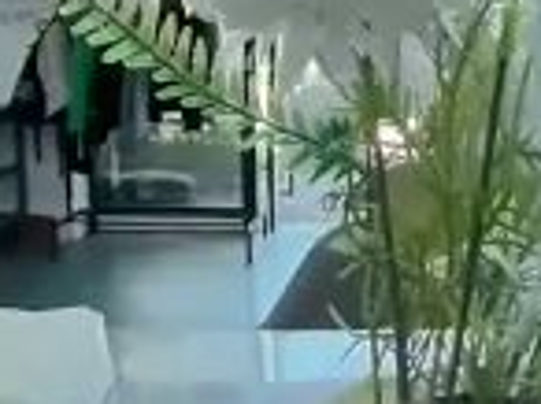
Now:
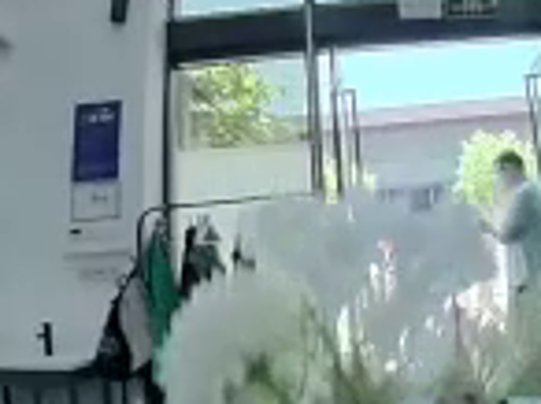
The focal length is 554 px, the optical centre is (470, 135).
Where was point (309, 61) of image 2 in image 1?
out of view
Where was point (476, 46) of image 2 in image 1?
out of view
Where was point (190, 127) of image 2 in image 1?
out of view
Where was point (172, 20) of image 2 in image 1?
out of view
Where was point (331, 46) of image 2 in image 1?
out of view
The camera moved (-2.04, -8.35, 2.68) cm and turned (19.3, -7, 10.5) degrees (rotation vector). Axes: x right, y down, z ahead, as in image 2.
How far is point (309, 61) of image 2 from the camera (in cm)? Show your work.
In image 1: out of view, so can't triangulate
Estimated depth ~ 295.2 cm
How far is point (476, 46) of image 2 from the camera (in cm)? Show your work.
In image 1: out of view, so can't triangulate
Estimated depth ~ 312.3 cm
